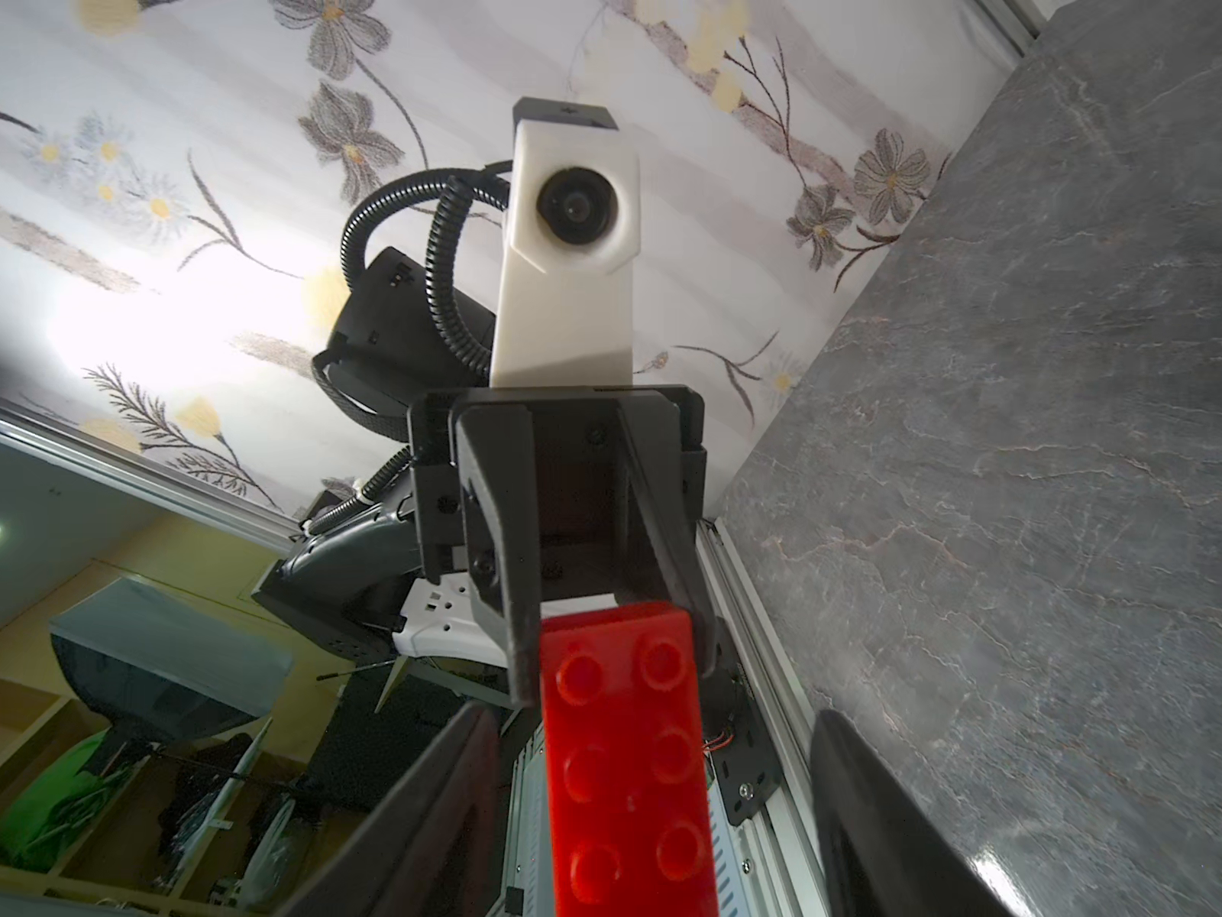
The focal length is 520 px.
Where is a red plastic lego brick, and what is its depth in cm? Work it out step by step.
Pixel: (621, 695)
Endpoints: (548, 770), (702, 758)
Apparent size = sqrt((702 - 548)^2 + (770 - 758)^2) = 154 px
Real size: about 3.0 cm
Depth = focal length * real size / apparent size = 520 * 3.0 / 154 = 10.1 cm
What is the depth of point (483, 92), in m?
0.60
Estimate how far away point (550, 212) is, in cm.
14.6
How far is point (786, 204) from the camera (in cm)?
67.6
